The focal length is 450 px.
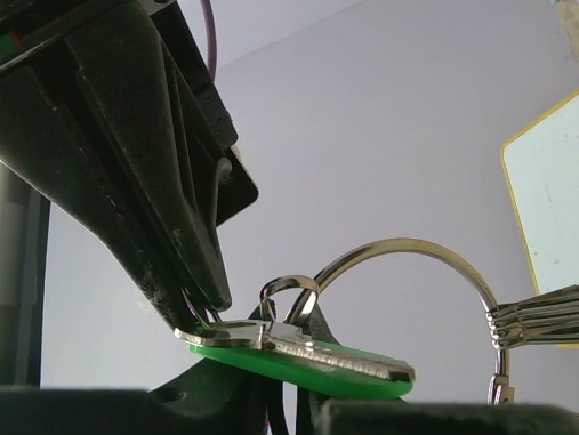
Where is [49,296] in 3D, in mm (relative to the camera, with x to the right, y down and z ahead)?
(-577, 191, 1090)

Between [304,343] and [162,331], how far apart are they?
0.887 m

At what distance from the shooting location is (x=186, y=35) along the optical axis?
161mm

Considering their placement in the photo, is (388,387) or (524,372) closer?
(388,387)

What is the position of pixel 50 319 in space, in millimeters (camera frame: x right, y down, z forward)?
(-565, 242, 1069)

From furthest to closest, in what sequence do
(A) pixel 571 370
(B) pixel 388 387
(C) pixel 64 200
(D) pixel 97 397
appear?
(A) pixel 571 370
(C) pixel 64 200
(B) pixel 388 387
(D) pixel 97 397

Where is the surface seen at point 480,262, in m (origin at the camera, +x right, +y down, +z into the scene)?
(0.292, 0.068, 0.662)

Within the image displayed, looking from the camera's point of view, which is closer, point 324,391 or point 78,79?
point 324,391

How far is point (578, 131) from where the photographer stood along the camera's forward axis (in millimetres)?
512

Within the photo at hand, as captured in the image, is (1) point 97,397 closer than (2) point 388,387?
Yes

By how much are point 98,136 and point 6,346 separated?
171.3cm

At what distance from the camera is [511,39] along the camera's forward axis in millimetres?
726

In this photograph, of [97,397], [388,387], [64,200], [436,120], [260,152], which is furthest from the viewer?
[260,152]

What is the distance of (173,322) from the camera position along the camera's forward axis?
9.8 centimetres

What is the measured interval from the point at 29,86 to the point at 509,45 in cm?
79.0

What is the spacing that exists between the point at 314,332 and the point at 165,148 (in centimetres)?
5.7

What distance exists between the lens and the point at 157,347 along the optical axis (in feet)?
2.969

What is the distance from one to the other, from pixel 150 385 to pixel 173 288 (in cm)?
88.8

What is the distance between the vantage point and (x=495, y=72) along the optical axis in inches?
28.51

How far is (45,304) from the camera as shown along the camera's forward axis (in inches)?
42.91

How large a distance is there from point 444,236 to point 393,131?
21.1cm

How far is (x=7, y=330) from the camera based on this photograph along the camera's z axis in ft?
4.987

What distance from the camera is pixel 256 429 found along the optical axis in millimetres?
74
